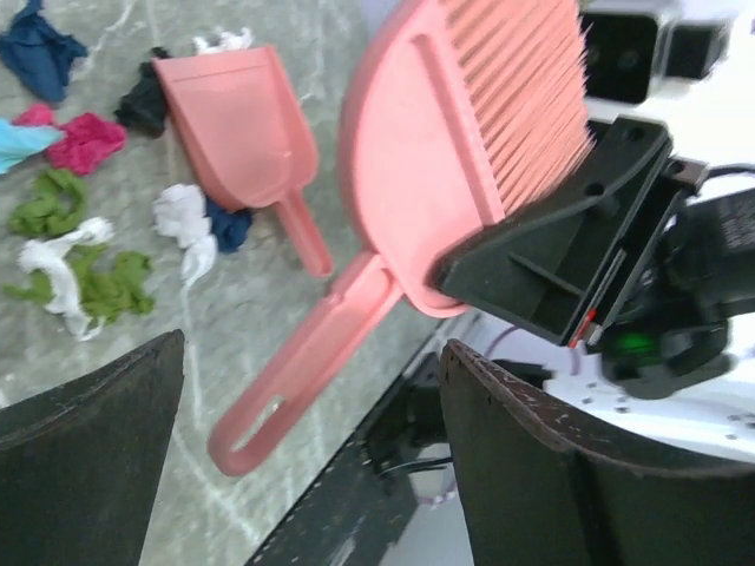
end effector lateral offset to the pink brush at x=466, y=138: Right by 4.8 cm
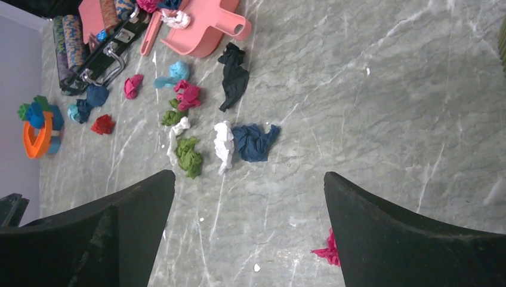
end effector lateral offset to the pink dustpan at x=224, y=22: Left by 4.0 cm
